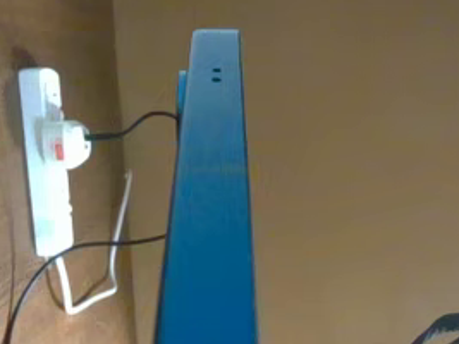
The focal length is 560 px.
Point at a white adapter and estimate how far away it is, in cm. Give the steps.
Pixel: (57, 145)
Edge pixels: (49, 70), (67, 246)
Apparent size = sqrt((67 - 49)^2 + (246 - 70)^2) = 177 px
Actual size ≈ 20.2 cm
Distance from the camera = focal length * actual size / apparent size = 560 * 20.2 / 177 = 63.9 cm
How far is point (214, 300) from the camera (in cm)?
7.4
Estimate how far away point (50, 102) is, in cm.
60.8
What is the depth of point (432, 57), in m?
0.900
